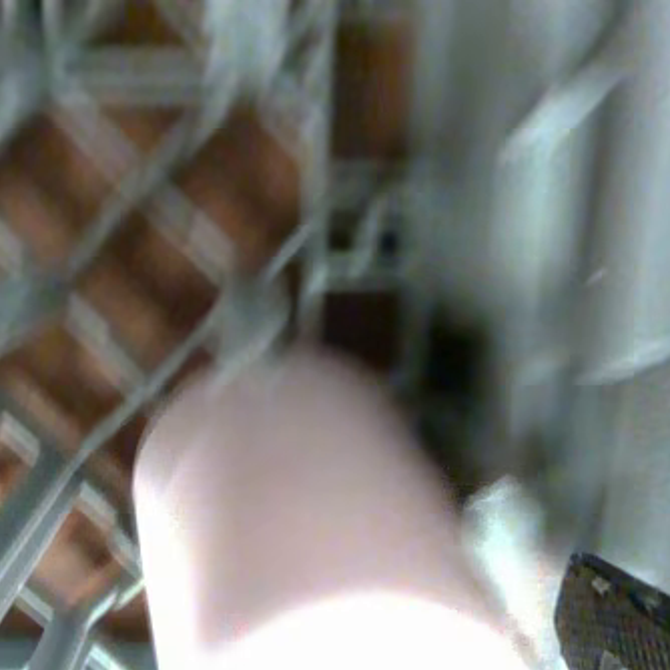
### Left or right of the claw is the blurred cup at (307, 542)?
right

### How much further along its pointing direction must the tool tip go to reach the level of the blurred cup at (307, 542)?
1.5 centimetres

